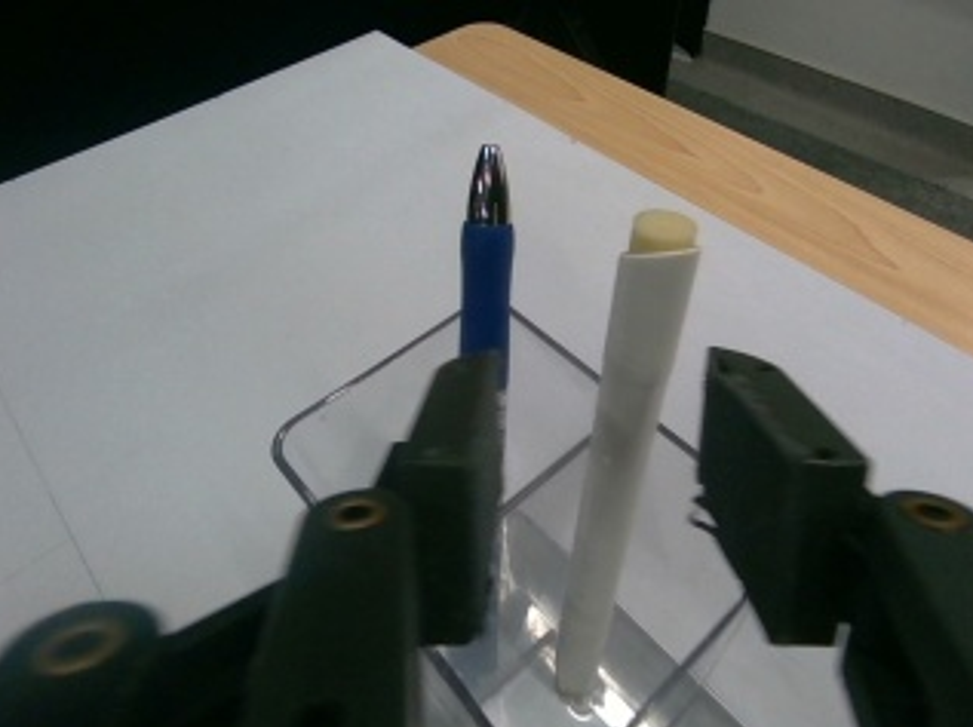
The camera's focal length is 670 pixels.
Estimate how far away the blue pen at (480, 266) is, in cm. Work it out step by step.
True size ≈ 1.1 cm
Opposite edges: (461, 266), (511, 266)
Apparent size = 511 - 461 = 50 px
Depth = focal length · true size / apparent size = 670 · 1.1 / 50 = 14.7 cm
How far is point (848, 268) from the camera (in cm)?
33.5
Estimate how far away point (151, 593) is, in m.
0.219
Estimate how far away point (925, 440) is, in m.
0.248
